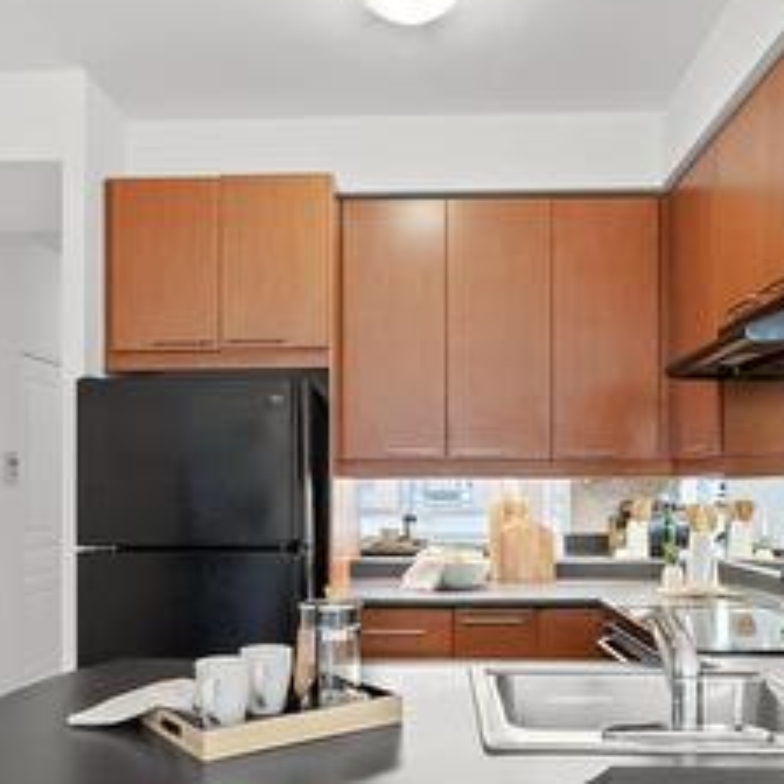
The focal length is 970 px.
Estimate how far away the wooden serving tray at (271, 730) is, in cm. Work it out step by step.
Endpoints: (148, 730), (402, 699)
Physical span: about 35.6 cm
Apparent span = sqrt((402 - 148)^2 + (730 - 699)^2) = 256 px
Distance = focal length * physical span / apparent span = 970 * 35.6 / 256 = 134.9 cm
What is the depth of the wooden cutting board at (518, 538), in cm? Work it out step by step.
Endpoints: (516, 492), (516, 584)
Physical span: about 35.7 cm
Apparent span = 584 - 492 = 92 px
Distance = focal length * physical span / apparent span = 970 * 35.7 / 92 = 376.4 cm
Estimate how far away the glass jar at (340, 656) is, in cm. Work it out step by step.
Endpoints: (338, 600), (337, 698)
Physical span: about 15.7 cm
Apparent span = sqrt((338 - 337)^2 + (698 - 600)^2) = 98 px
Distance = focal length * physical span / apparent span = 970 * 15.7 / 98 = 155.4 cm
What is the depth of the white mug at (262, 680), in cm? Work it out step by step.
Endpoints: (266, 643), (265, 716)
Physical span: about 10.5 cm
Apparent span = sqrt((266 - 265)^2 + (716 - 643)^2) = 73 px
Distance = focal length * physical span / apparent span = 970 * 10.5 / 73 = 139.5 cm
